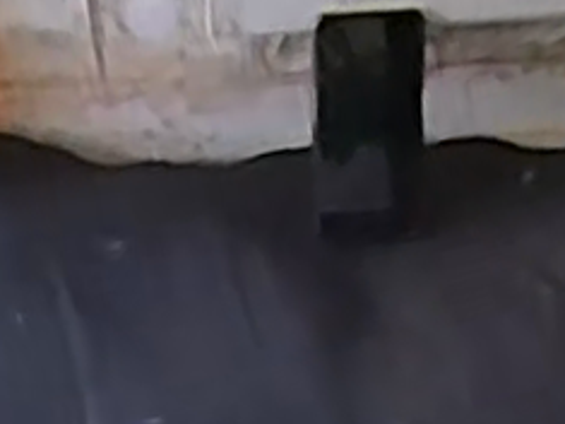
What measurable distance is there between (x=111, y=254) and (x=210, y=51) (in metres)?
0.176

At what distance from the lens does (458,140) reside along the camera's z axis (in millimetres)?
1194

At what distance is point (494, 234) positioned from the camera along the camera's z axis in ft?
3.628

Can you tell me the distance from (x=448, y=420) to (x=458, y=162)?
263 mm

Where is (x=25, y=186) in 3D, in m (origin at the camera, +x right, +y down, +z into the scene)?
(-0.191, -0.019, 1.120)

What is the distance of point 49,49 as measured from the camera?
113.8 cm

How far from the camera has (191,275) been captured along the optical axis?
108.7 cm

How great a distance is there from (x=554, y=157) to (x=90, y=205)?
0.357 metres

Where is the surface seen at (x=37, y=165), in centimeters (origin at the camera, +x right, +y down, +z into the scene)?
(-18.3, -3.5, 112.6)

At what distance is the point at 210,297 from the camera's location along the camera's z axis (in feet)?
3.532

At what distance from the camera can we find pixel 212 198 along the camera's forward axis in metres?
1.095

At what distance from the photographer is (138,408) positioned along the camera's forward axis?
102.5 cm

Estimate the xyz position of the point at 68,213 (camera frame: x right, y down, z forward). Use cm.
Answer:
(-15.8, 0.1, 111.5)

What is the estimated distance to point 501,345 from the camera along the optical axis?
1036 mm

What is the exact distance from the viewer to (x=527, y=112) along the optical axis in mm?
1188
